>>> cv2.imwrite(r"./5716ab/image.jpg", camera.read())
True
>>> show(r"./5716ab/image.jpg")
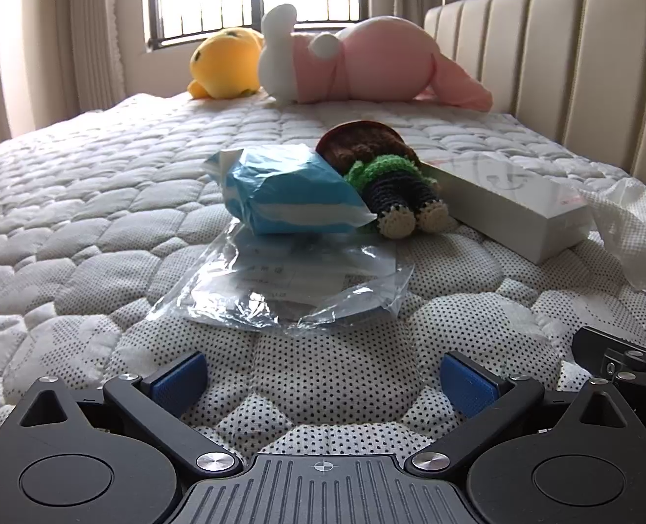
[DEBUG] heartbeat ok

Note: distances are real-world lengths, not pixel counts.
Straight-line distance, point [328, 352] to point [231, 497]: 10.2 centimetres.
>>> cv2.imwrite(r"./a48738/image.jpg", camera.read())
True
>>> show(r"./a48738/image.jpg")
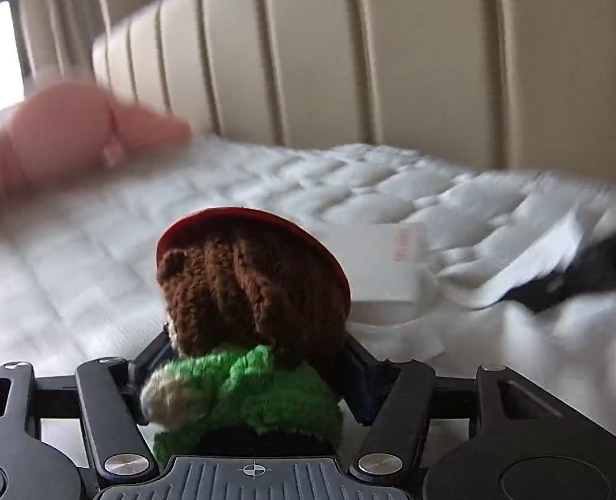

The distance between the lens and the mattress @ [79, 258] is 34.9 centimetres.
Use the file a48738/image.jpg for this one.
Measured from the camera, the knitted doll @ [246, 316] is 10.2 centimetres away.
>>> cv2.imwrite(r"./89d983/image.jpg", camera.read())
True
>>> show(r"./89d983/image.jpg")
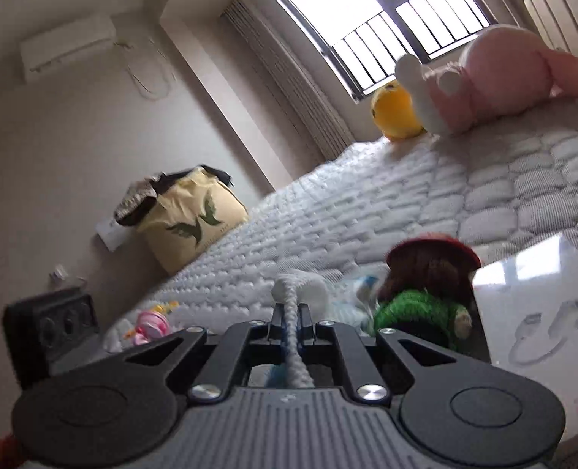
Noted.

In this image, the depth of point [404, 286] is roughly 17.9 centimetres.
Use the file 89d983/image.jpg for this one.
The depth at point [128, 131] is 150.7 centimetres.
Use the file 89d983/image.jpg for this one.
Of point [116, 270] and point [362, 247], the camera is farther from point [116, 270].
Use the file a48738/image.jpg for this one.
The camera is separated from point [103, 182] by 60.8 centimetres.
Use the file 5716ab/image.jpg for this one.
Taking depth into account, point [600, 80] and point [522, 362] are 55.9 centimetres apart.
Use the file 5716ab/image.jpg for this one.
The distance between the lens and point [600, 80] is 40.5 centimetres.
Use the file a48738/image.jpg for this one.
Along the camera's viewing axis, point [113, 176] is 62.8 centimetres out.
